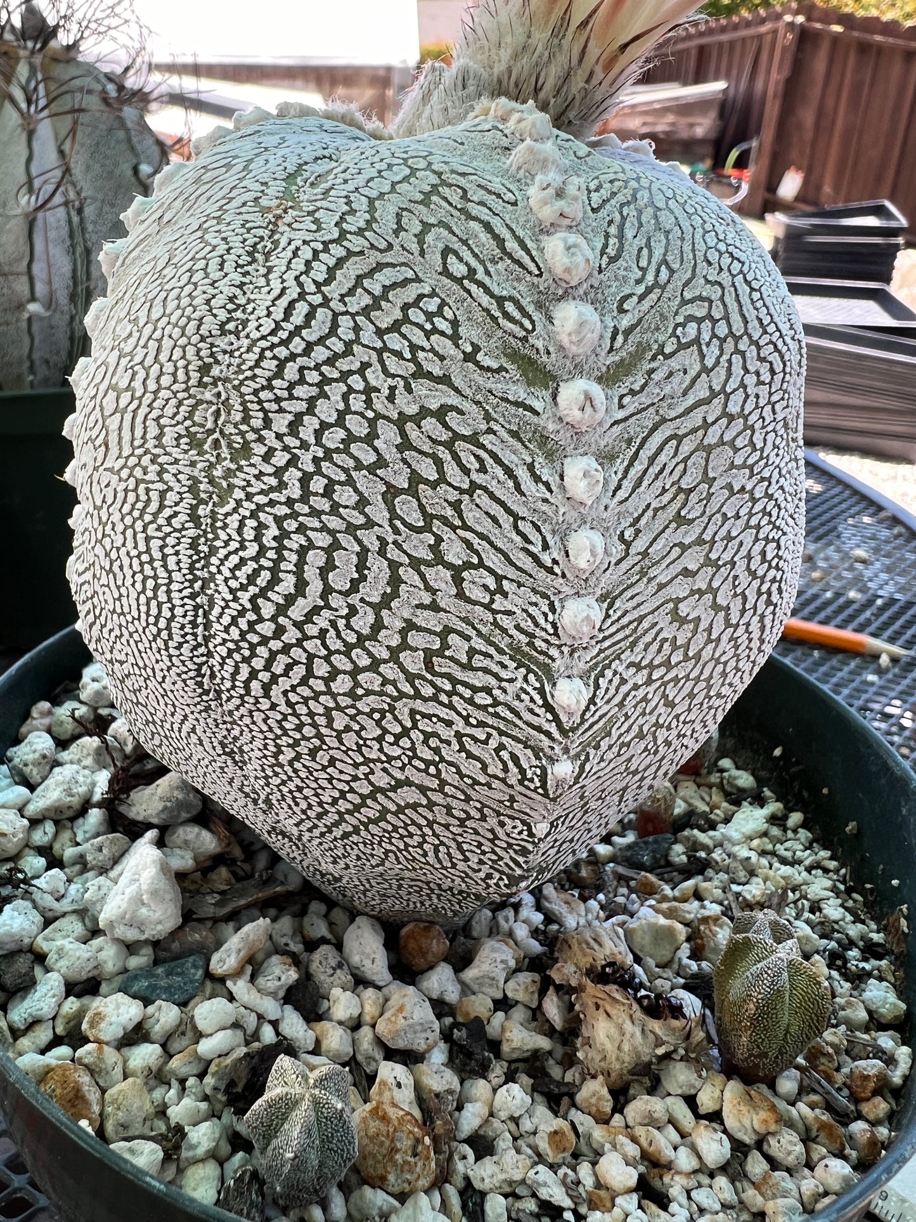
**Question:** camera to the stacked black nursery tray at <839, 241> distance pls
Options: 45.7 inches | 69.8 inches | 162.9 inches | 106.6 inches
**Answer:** 45.7 inches

